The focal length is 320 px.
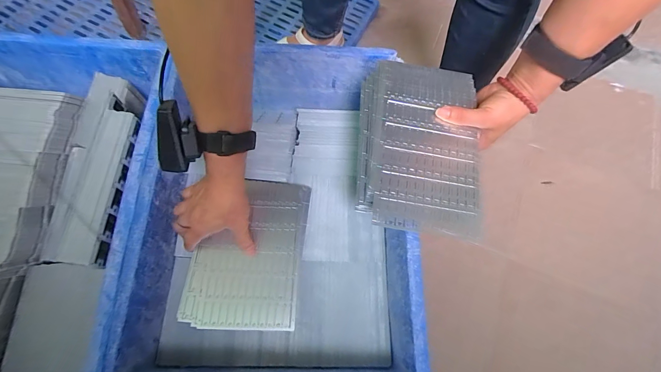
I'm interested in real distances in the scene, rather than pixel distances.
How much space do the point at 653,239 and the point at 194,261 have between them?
963 mm

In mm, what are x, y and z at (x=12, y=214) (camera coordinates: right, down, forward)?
(-372, 34, 376)

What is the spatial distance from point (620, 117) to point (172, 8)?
113.3 cm

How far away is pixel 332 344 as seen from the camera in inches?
17.12

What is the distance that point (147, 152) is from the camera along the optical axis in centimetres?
42.0

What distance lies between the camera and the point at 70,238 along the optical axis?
0.357m

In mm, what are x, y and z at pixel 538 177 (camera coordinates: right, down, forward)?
(510, -21, 788)

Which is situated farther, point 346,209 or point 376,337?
point 346,209

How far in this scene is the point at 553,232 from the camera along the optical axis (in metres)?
0.735

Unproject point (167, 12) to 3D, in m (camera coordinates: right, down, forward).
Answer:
(-0.137, -0.146, 0.270)

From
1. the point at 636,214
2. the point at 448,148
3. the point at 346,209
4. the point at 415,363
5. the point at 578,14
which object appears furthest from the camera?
the point at 636,214

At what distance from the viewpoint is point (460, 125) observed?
0.397m

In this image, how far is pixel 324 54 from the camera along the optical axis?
49.2cm

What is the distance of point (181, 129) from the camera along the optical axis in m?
0.318

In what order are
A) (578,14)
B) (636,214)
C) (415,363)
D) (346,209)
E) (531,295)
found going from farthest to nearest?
(636,214) > (531,295) > (346,209) > (415,363) > (578,14)

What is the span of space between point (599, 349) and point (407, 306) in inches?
21.85

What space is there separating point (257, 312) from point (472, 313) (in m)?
0.487

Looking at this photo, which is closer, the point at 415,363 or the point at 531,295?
the point at 415,363

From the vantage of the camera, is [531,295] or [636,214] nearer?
[531,295]

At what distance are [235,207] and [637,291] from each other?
85.4cm

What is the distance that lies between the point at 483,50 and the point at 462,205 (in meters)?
0.276

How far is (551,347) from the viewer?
64.5cm

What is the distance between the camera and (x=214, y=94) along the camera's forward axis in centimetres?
31.1
